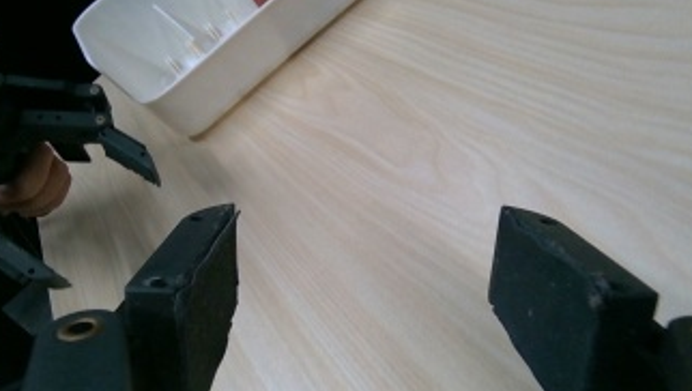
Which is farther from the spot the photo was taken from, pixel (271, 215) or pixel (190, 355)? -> pixel (271, 215)
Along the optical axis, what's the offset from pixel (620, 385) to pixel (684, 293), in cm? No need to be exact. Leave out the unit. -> 9
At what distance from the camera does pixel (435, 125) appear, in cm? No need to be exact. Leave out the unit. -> 26
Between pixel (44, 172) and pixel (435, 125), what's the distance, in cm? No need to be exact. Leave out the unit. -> 25
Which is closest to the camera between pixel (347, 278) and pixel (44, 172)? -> pixel (347, 278)
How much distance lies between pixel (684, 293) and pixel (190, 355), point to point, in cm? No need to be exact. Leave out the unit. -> 17
